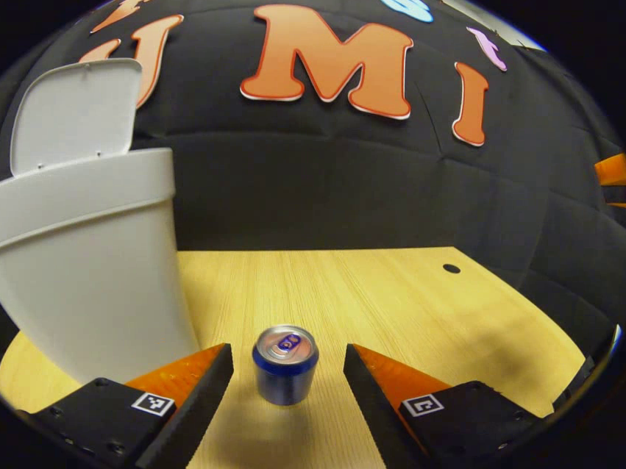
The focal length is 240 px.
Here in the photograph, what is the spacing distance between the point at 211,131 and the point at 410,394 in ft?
1.615

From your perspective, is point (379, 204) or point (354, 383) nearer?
point (354, 383)

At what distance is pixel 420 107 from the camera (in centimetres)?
43.1

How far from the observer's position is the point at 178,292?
0.658 ft

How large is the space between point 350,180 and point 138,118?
18.97 inches

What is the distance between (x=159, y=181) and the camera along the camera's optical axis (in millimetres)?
152

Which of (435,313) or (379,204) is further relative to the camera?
(379,204)

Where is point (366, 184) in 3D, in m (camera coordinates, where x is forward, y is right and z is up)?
(0.508, 0.123, 0.129)

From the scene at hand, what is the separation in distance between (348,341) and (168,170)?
0.349m

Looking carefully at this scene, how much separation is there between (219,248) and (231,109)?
1.184 feet

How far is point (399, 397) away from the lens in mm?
75

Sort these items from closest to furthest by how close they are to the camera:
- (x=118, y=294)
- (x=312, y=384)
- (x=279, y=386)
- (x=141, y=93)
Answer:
(x=118, y=294)
(x=279, y=386)
(x=312, y=384)
(x=141, y=93)

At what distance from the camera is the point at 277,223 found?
51.2cm

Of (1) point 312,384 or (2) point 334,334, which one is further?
(2) point 334,334

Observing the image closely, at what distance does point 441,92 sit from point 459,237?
50.5cm

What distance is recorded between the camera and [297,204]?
49.8cm

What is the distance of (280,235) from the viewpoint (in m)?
0.532

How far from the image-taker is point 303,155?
446 millimetres

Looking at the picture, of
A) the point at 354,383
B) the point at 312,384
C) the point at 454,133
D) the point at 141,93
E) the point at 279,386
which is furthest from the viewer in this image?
the point at 454,133

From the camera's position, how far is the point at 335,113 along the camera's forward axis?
0.416 m

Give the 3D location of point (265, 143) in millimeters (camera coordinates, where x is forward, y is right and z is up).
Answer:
(416, -89, 202)

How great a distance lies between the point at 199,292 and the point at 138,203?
0.315m

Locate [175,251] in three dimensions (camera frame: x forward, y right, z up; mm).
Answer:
(196, -132, -17)
